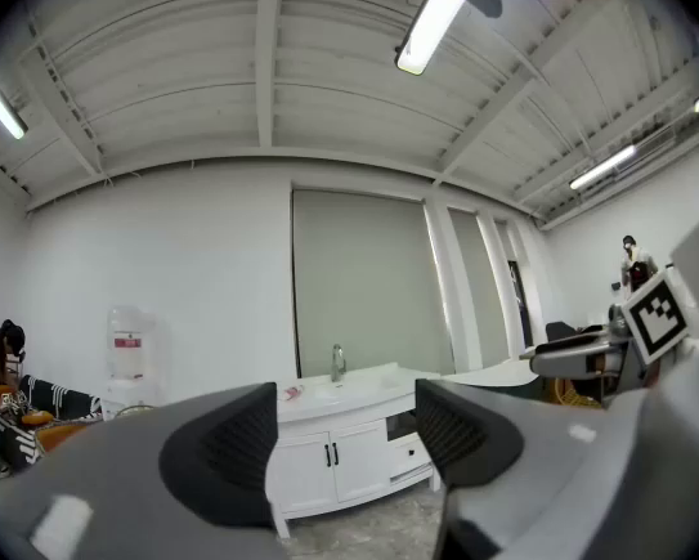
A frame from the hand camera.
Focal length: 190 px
Q1. How far from the camera would you say the surface at (419,250) is, in m? Leave out the unit.
A1. 2.00

Q2. Which sits further from the lens, the surface at (180,196) or the surface at (449,322)?
A2. surface at (449,322)

Q3. which is nearer, the surface at (234,307) or the surface at (440,236)
A3. surface at (234,307)

Q4. Could you tell me how far apart the surface at (419,250) and the surface at (228,318) really are, in m? Leave out the unit.
A4. 1.85

Q5. Tell me which of the surface at (426,122) and the surface at (228,318) is more distant from the lens.
A5. surface at (426,122)

Q6. For the log: distance between the surface at (234,307) and the surface at (440,236), in m? Leave out the unit.
A6. 2.05

